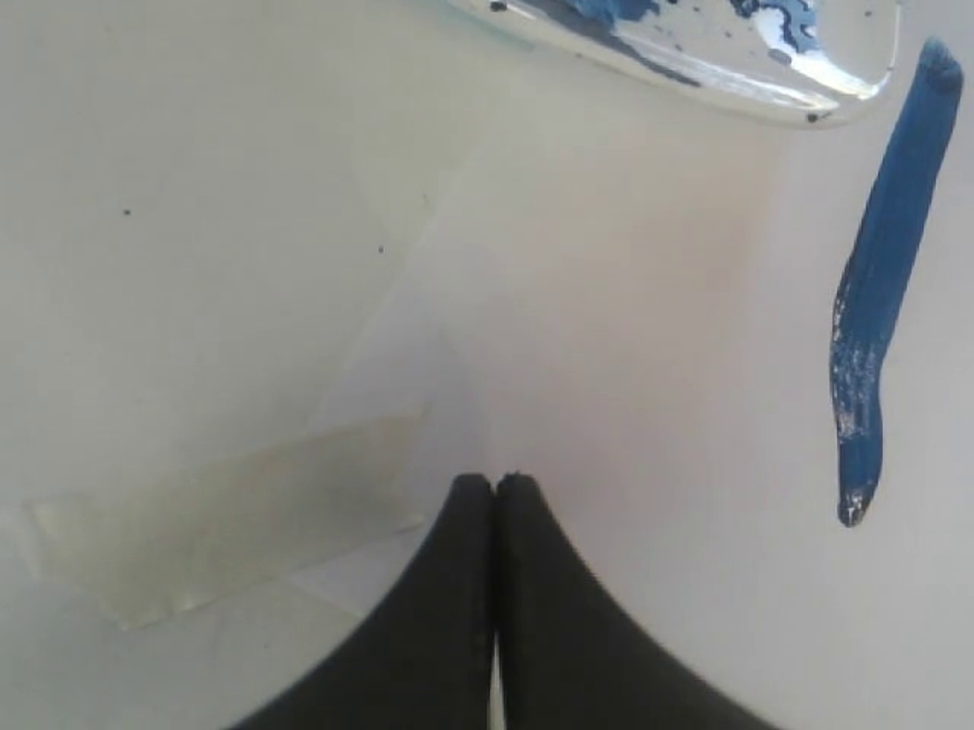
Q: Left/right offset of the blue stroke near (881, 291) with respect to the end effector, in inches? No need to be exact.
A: 3 inches right, roughly.
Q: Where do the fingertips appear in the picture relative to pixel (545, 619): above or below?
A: In the picture, the fingertips are above pixel (545, 619).
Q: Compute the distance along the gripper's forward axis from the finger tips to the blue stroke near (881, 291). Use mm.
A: Approx. 62 millimetres.
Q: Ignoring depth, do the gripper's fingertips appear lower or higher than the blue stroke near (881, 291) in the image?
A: The gripper's fingertips are lower in the image.
